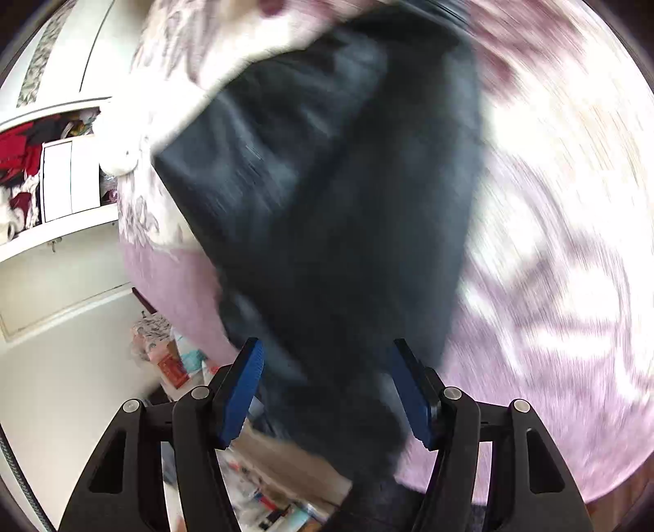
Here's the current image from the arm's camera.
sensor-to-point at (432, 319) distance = 0.163 m
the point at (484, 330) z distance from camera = 0.151 m
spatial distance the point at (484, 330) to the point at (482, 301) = 0.022 m
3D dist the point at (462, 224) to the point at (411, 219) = 0.035 m
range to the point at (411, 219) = 0.149 m
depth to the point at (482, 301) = 0.149 m
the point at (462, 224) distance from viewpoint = 0.142 m
